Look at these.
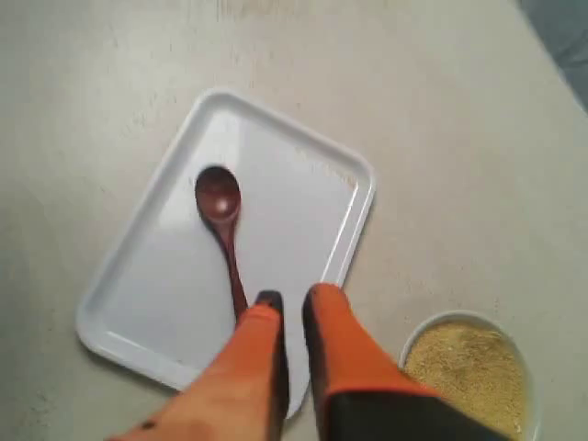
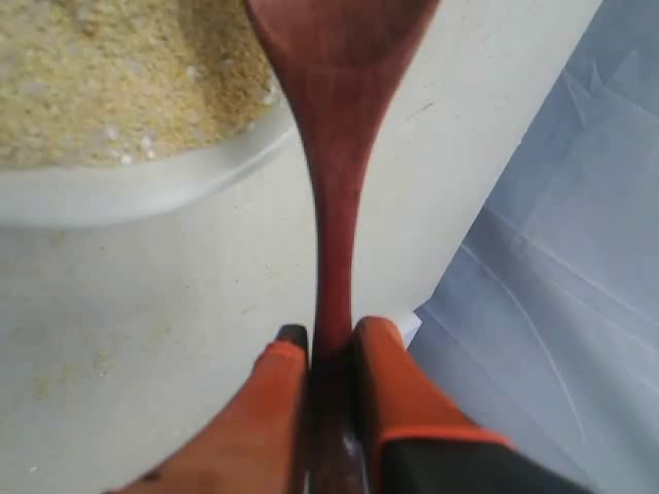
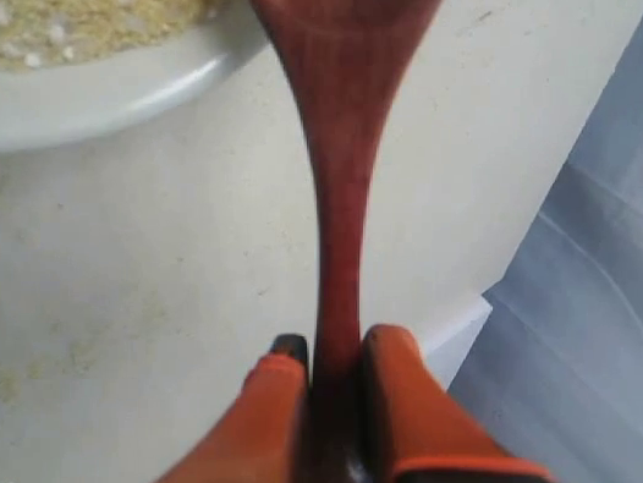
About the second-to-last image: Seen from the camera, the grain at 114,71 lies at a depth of 114 mm.
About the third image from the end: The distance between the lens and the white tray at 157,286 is 375 mm.
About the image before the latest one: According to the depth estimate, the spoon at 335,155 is 100 mm from the camera.
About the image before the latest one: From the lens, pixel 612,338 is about 631 mm away.
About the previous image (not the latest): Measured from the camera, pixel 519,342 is 758 mm away.
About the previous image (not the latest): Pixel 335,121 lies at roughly 98 mm from the camera.
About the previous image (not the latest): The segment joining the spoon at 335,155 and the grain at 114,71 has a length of 55 mm.
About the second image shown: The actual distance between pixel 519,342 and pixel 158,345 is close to 605 mm.
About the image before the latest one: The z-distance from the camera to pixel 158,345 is 303 mm.
